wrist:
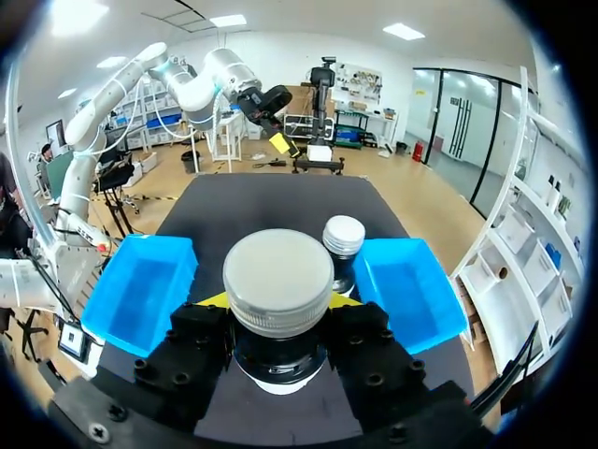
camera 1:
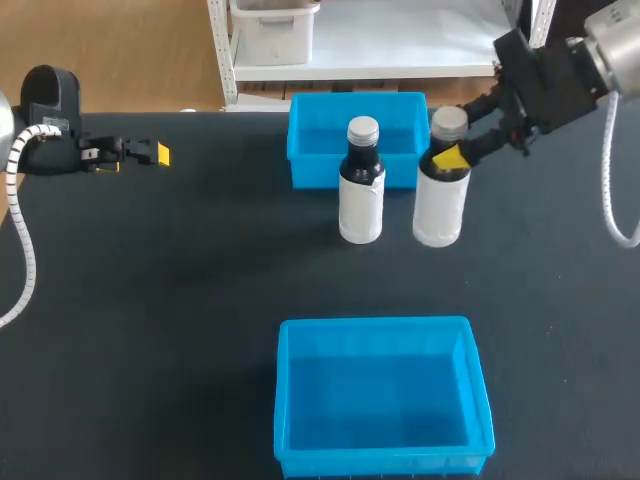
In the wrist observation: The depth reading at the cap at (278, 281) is 0.07 meters.
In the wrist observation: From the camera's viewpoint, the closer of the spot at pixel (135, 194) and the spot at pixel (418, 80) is the spot at pixel (135, 194).
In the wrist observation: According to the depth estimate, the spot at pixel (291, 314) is 0.06 meters from the camera.
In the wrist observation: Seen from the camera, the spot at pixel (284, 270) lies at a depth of 0.07 meters.
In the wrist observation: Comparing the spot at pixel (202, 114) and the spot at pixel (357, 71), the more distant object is the spot at pixel (357, 71).
